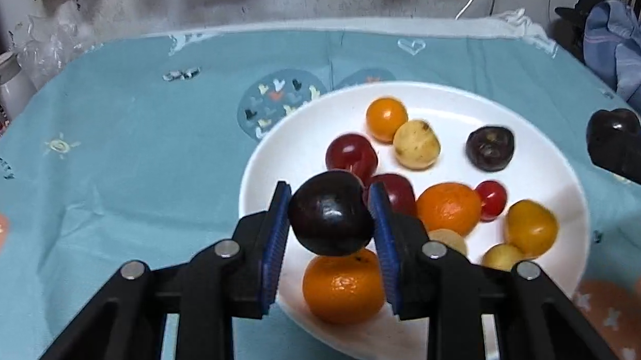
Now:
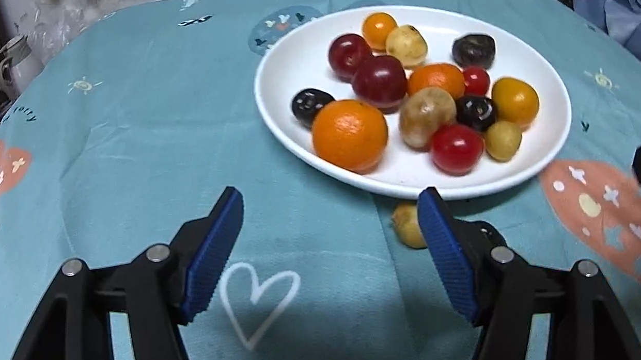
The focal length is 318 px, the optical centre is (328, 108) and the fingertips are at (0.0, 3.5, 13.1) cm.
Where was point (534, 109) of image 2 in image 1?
[552, 241]
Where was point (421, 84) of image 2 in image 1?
[432, 214]
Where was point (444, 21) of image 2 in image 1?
[460, 107]
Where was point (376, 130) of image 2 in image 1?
[376, 291]
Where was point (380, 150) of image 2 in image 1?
[378, 309]
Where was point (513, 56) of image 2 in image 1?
[531, 153]
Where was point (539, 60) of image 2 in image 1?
[559, 162]
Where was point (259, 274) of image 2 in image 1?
out of view
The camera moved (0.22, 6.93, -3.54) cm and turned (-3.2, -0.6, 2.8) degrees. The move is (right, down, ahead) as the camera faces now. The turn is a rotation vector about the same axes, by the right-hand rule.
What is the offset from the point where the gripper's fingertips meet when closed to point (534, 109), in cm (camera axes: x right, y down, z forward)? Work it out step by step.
In image 1: (552, 241)
Lens distortion: too large to triangulate
Depth ≈ 19.6 cm
Right of the camera ≈ 15.0 cm
Down from the camera ≈ 0.1 cm
Offset = (right, down, depth) - fingertips = (15.0, 0.1, 19.6) - (0.0, 3.5, 13.1) = (15.0, -3.4, 6.5) cm
Between the fingers? no
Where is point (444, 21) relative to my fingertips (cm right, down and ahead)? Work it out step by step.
In image 1: (460, 107)
Lens distortion: too large to triangulate
Depth ≈ 32.5 cm
Right of the camera ≈ 12.8 cm
Down from the camera ≈ -9.5 cm
Offset = (right, down, depth) - fingertips = (12.8, -9.5, 32.5) - (0.0, 3.5, 13.1) = (12.8, -13.0, 19.4) cm
Between the fingers? no
